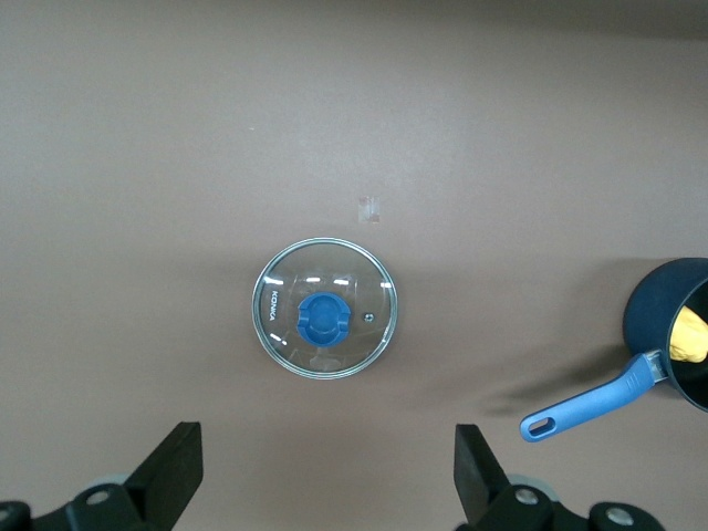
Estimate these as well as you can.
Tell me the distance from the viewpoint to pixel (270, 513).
Approx. 21.9 in

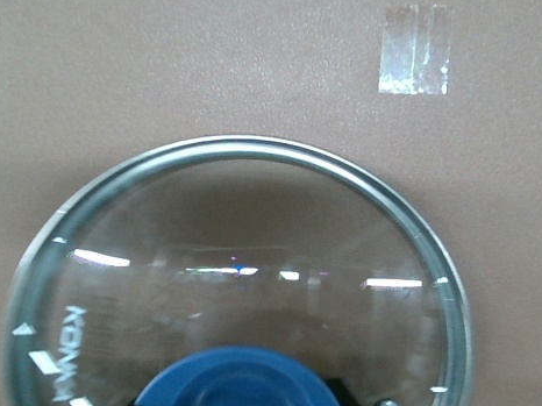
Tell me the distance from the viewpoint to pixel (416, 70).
Approx. 6.2 in

